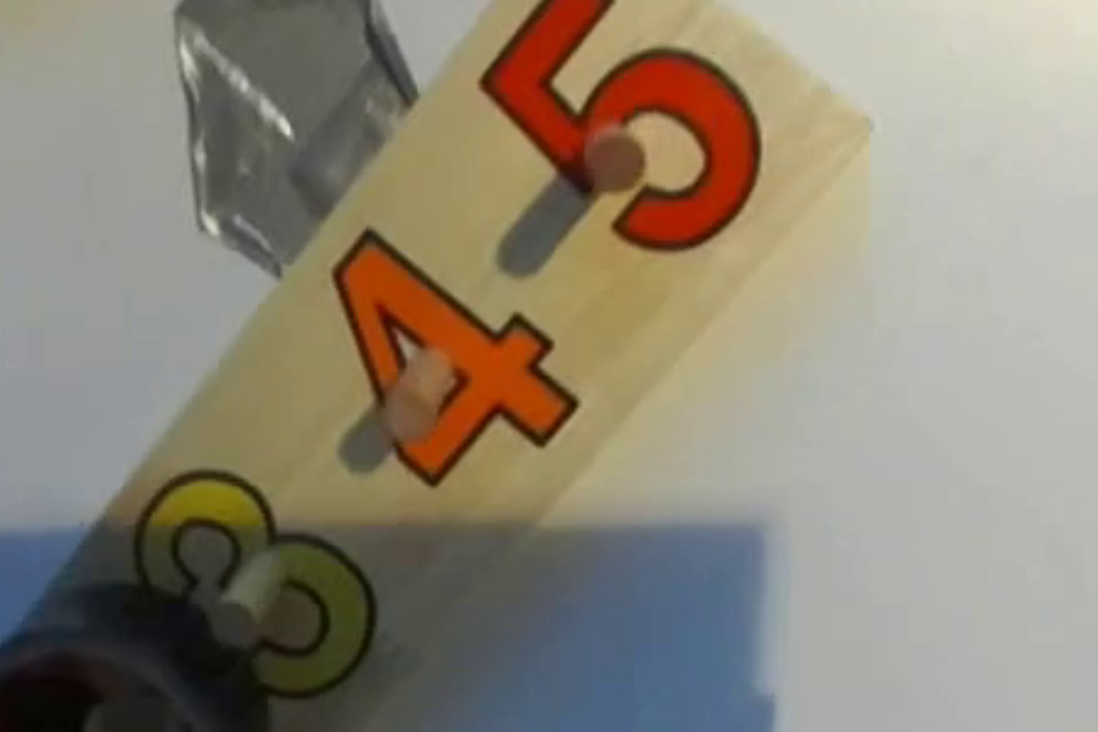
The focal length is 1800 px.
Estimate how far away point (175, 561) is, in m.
0.288
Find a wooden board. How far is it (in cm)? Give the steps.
Position in the image: (598, 47)
Opposite edges: (278, 287), (546, 509)
Size in pixels = √((546 - 278)² + (509 - 287)²) = 348 px
Real size ≈ 5.3 cm
Depth = focal length · real size / size in pixels = 1800 · 5.3 / 348 = 27.4 cm
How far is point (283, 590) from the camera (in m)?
0.286
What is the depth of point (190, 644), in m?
0.279
